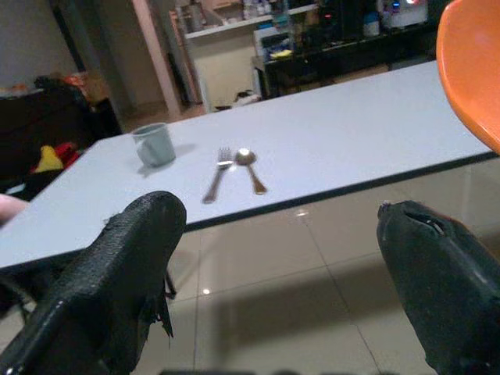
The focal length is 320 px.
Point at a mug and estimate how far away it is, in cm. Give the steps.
Pixel: (153, 144)
Opposite edges: (136, 150), (170, 140)
Size in pixels = sqrt((170 - 136)^2 + (150 - 140)^2) = 35 px
True size: about 6.8 cm
Distance from the camera = focal length * true size / size in pixels = 320 * 6.8 / 35 = 62.2 cm
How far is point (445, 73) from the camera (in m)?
0.227
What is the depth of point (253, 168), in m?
0.543
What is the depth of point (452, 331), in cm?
6.8
